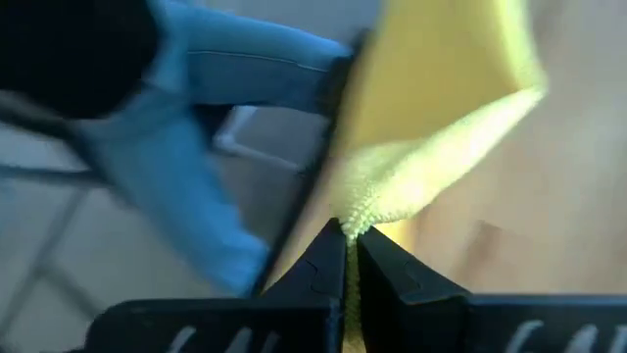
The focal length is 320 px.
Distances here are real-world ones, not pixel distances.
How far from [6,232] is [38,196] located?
0.282 metres

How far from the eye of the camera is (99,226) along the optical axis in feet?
4.534

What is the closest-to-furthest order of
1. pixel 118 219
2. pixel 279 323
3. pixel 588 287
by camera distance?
pixel 279 323, pixel 588 287, pixel 118 219

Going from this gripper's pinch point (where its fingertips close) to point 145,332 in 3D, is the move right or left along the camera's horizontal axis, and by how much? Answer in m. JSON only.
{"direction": "left", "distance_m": 0.030}

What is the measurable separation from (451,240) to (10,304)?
203.9cm

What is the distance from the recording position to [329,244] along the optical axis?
0.272 ft

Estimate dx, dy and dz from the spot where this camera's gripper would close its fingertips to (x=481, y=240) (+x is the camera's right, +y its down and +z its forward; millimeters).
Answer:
(120, 31, 139)

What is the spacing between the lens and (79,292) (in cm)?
133.7

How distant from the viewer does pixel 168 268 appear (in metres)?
1.221

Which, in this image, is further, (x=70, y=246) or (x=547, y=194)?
(x=70, y=246)

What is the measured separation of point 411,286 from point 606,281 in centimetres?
24.7

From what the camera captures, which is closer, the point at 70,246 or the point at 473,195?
the point at 473,195

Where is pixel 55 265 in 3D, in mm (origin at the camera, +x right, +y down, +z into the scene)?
(-1167, 392, 1410)

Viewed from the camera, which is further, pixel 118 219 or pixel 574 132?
pixel 118 219

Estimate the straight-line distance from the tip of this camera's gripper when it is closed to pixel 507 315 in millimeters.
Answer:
75

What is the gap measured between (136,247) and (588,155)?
4.737 feet

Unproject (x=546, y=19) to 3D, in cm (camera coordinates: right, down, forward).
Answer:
(20.5, -14.1, 27.9)

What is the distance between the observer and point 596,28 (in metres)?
0.265

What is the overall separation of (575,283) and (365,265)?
231mm

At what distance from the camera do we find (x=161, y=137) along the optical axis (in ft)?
1.529

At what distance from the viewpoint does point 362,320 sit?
8.5 cm

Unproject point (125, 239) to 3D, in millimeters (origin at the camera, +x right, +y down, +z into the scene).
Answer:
(-792, 259, 1318)

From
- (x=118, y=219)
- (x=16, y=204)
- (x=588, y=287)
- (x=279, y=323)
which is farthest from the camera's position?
(x=16, y=204)

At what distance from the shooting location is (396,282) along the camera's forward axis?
0.063 meters

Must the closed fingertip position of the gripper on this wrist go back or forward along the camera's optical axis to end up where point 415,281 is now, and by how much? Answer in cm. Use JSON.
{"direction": "back", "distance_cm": 4.6}

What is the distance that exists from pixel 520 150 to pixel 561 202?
4.9 centimetres

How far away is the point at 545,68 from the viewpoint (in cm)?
26.9
